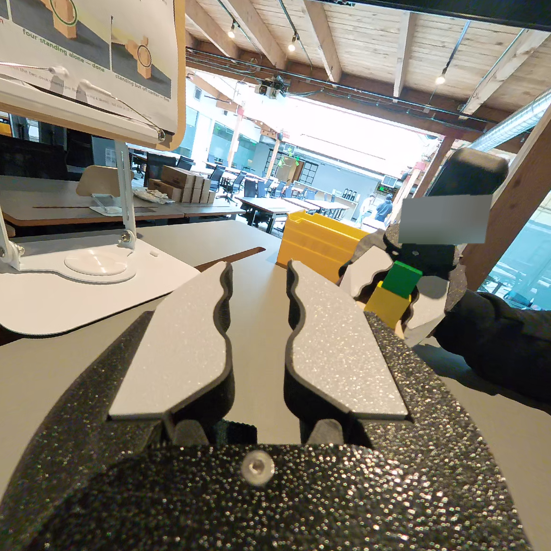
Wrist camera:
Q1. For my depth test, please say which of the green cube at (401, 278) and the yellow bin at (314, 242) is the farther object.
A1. The more distant is the yellow bin.

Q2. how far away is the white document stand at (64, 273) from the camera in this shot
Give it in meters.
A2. Depth: 0.26 meters.

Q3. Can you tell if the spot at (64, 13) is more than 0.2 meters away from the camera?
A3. Yes

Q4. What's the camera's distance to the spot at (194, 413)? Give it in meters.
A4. Its depth is about 0.06 meters.

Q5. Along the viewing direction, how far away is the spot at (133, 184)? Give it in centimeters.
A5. Maybe 451 centimeters.

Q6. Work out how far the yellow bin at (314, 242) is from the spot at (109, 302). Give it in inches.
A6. Best guess: 15 inches.

